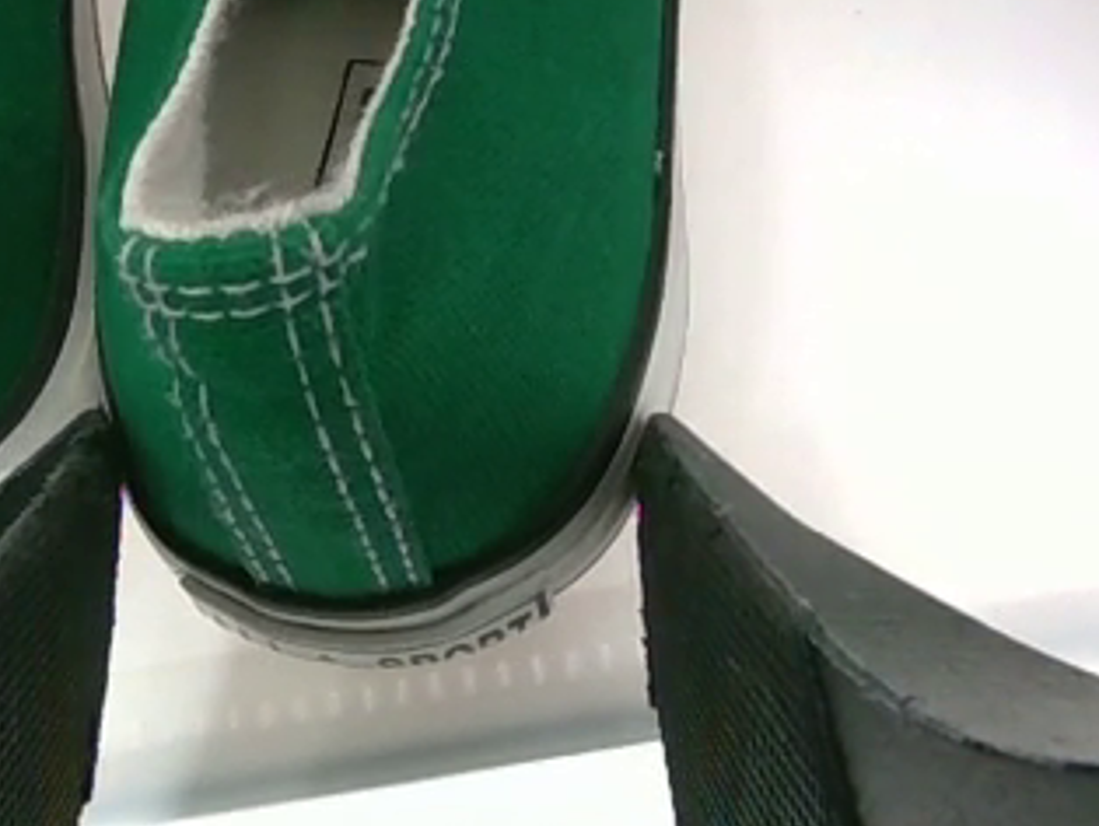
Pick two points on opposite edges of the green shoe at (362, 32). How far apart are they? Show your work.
Physical size ≈ 6.0 cm
Edge pixels: (128, 23), (670, 46)
Size in pixels = √((670 − 128)² + (46 − 23)²) = 542 px
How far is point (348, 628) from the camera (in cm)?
13.7
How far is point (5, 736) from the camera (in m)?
0.100
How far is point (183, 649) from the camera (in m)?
0.174
